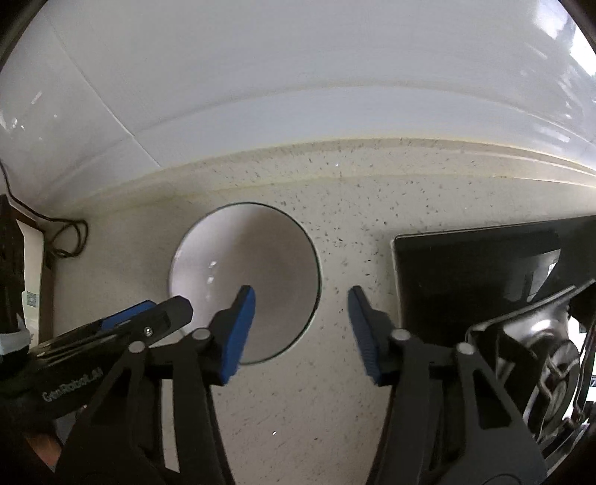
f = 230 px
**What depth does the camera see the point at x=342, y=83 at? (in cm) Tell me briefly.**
Around 12.6 centimetres.

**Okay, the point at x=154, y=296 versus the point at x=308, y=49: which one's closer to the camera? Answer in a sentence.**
The nearer one is the point at x=308, y=49.

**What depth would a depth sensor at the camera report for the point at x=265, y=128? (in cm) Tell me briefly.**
About 16.1 centimetres.

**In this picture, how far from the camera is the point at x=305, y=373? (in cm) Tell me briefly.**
Somewhere near 15.7 centimetres.

